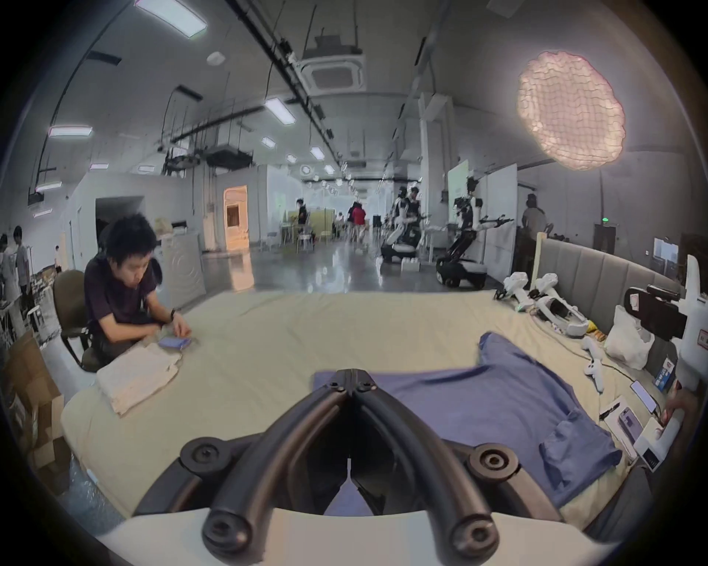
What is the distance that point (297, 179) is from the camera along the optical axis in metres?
6.886

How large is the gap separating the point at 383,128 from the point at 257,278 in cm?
638.2

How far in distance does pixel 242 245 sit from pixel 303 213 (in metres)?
2.424

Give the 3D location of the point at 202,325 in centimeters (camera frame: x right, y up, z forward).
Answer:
(-61.6, -16.9, 69.3)

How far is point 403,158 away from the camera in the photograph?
20.636 feet

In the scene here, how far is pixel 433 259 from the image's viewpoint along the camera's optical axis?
401.4 centimetres

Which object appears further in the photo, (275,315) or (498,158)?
(498,158)

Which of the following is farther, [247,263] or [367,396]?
[247,263]

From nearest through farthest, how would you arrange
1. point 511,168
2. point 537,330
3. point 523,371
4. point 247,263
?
point 523,371
point 537,330
point 511,168
point 247,263

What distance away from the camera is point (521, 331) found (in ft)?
2.086

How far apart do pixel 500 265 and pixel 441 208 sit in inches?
128.52

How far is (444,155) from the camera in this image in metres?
4.961

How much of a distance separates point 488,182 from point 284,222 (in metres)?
6.109

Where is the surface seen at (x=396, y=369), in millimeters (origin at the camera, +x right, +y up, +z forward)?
(110, -226, 511)

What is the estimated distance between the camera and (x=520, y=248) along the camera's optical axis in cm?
228.6

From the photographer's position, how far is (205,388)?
38.8cm

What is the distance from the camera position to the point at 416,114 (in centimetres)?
488.8

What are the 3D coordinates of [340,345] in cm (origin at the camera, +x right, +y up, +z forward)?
(-4.3, -19.0, 61.9)

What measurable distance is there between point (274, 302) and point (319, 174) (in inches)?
291.68

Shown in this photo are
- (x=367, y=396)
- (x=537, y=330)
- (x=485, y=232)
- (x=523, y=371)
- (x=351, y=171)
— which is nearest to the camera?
(x=367, y=396)

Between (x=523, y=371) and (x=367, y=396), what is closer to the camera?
(x=367, y=396)

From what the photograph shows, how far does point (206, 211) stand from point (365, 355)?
25.104 ft

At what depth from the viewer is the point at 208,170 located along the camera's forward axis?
17.628ft
